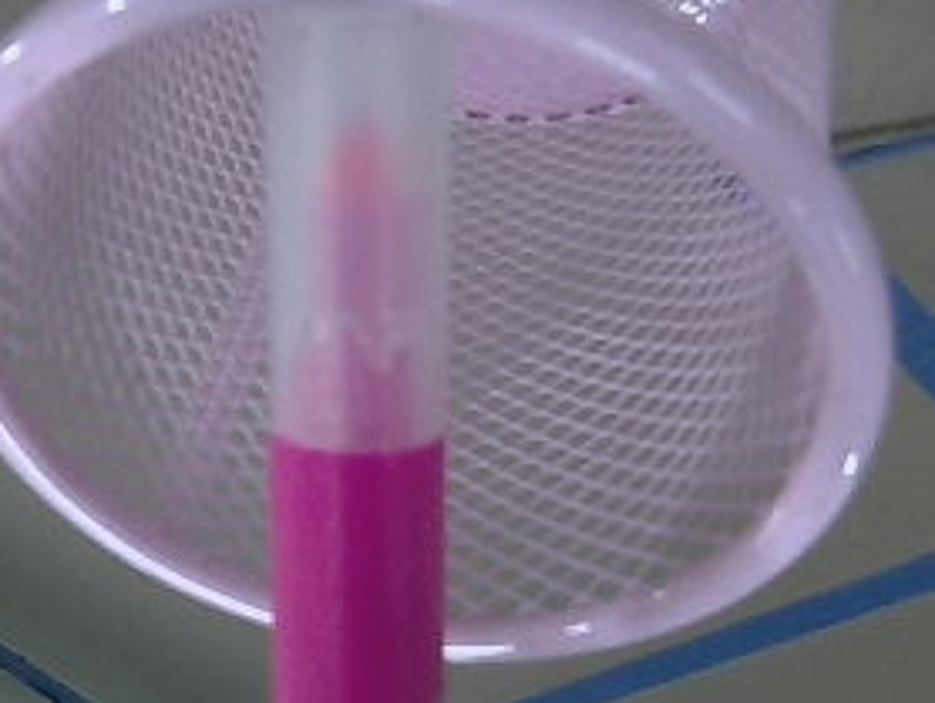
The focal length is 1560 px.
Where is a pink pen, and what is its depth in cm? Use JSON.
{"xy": [351, 72], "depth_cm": 12.0}
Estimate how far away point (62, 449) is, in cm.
17.1
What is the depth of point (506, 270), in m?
0.208
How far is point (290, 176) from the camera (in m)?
0.124
